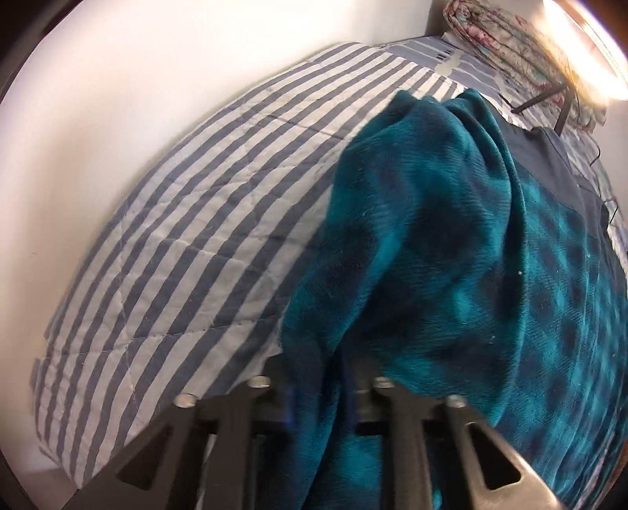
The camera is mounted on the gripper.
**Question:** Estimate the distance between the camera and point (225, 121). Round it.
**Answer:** 20 cm.

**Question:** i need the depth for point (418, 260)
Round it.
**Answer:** 12 cm.

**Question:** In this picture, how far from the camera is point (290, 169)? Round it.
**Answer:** 18 cm.

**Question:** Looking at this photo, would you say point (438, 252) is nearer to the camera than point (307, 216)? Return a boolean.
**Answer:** True

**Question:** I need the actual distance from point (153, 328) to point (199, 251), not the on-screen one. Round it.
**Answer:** 6 cm.

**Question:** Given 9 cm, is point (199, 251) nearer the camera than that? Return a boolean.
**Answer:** False

